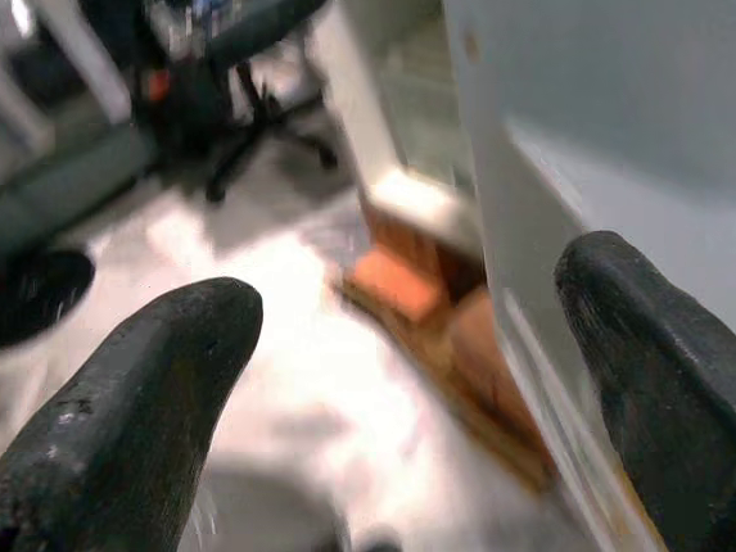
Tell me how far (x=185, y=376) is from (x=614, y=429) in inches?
2.66

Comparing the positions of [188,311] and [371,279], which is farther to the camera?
[371,279]

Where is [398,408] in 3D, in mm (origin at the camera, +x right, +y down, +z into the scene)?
(55, 236, 930)

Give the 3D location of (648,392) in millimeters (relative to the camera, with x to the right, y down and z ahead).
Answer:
(39, 16, 72)

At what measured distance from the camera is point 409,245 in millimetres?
969

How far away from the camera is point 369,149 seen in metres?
0.876

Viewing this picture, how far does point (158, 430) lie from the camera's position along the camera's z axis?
0.222ft

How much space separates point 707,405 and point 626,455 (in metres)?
0.023

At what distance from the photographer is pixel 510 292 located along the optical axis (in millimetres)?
437

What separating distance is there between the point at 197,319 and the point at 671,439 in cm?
7.1

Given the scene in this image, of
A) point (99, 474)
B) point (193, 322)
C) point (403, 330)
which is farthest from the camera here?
point (403, 330)

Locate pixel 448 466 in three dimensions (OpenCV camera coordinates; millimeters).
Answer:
(132, 310, 852)

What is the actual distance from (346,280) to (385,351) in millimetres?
191

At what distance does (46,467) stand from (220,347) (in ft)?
0.111

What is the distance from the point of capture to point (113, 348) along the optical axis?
69 mm

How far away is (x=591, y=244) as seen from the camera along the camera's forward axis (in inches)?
3.59

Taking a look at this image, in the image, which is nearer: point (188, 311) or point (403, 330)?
point (188, 311)

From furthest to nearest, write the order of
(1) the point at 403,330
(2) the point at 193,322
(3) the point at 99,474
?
1. (1) the point at 403,330
2. (2) the point at 193,322
3. (3) the point at 99,474

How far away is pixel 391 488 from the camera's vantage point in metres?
0.858

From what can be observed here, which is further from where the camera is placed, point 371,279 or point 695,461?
point 371,279

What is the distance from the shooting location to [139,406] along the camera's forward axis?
6.4cm

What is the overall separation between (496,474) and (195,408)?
2.753 feet

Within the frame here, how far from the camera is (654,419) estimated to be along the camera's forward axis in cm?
7.2
